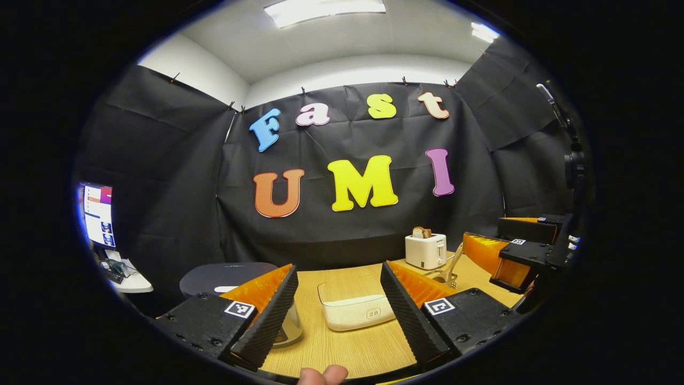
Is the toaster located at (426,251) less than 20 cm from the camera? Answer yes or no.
No
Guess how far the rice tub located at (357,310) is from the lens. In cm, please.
27.6 cm, roughly.
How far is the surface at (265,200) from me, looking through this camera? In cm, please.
Estimated at 85.7 cm.
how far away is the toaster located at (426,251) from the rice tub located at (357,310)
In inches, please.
Just about 17.4 in.
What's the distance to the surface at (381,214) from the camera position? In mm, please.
Roughly 801 mm.
